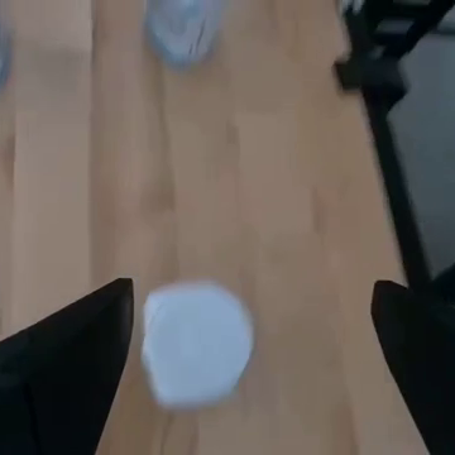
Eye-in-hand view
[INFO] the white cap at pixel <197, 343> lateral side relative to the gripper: left
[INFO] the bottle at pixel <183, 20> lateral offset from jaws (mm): left 35
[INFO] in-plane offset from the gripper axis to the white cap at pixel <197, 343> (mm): left 20; down 37
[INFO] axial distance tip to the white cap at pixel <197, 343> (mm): 34
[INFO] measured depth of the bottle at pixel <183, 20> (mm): 246
